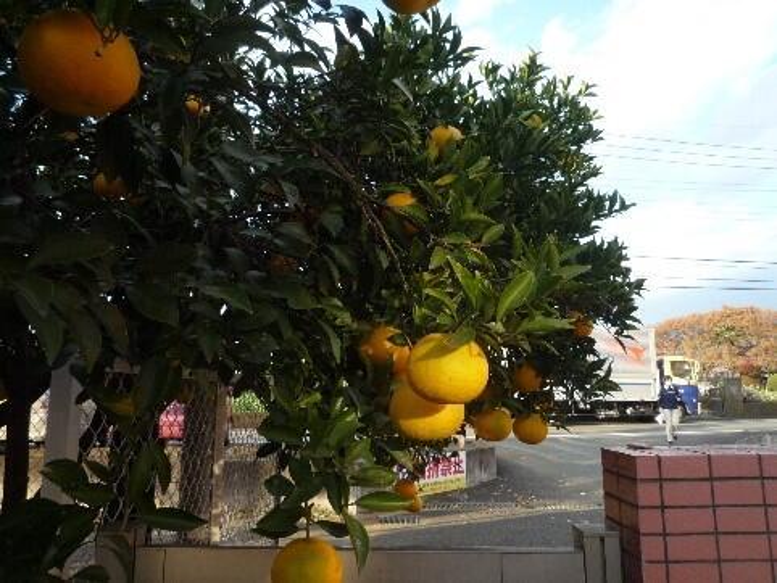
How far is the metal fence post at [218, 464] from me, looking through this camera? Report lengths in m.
Looks like 4.13 m.
